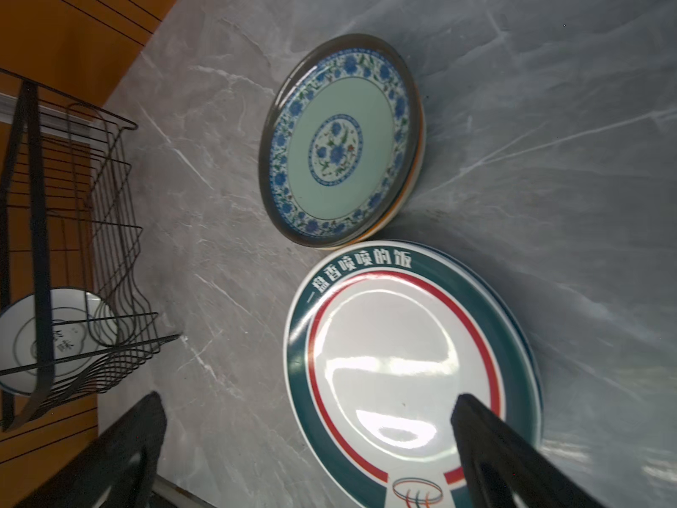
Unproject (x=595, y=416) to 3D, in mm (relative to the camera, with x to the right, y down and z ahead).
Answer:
(139, 83, 172)

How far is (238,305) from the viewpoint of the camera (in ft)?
1.109

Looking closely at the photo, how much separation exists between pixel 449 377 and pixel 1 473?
86.4 centimetres

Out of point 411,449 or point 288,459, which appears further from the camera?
point 288,459

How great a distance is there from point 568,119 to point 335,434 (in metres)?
0.258

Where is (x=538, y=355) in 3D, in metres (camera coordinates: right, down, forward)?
(0.119, 0.057, 0.185)

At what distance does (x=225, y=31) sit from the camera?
14.17 inches

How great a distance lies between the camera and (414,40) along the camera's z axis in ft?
0.740

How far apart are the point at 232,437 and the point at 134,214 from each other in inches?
16.20

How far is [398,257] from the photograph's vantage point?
7.98 inches

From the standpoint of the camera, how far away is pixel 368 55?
0.669 ft

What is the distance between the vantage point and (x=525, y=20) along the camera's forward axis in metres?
0.189

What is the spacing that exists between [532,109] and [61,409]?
3.064 feet

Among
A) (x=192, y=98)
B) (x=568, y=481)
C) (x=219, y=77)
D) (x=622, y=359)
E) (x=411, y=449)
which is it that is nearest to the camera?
(x=568, y=481)

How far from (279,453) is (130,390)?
1.260 feet

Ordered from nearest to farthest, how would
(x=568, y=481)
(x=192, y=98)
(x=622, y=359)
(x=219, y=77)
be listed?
1. (x=568, y=481)
2. (x=622, y=359)
3. (x=219, y=77)
4. (x=192, y=98)

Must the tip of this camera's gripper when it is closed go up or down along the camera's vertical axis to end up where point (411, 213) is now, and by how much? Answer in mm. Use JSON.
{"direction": "up", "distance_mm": 77}

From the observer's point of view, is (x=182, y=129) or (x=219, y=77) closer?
(x=219, y=77)

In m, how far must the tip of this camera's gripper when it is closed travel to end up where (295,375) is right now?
0.167

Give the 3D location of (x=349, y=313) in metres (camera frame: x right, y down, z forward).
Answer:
(0.007, 0.043, 0.227)

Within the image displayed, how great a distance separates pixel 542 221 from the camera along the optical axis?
0.185 m

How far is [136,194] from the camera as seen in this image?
497 millimetres

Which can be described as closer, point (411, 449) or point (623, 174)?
point (623, 174)

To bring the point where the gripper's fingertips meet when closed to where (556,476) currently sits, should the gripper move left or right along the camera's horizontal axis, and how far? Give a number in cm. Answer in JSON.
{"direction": "right", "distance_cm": 5.7}

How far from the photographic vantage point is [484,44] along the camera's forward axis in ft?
0.659

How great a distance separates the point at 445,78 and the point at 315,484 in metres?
0.345

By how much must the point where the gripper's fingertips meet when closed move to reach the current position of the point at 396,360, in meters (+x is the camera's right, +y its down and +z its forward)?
(0.049, 0.022, 0.112)
